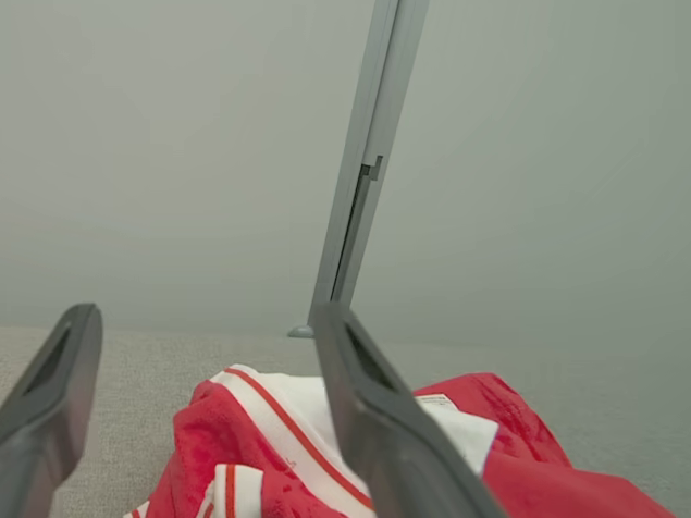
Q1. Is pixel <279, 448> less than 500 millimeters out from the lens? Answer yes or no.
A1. Yes

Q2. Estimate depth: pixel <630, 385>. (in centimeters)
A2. 55.7 centimeters

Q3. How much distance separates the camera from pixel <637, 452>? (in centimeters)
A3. 43.2 centimeters

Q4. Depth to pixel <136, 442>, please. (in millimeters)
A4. 297 millimeters

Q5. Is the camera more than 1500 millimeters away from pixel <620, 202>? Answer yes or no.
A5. No

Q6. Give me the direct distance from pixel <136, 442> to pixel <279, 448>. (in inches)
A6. 5.2 inches

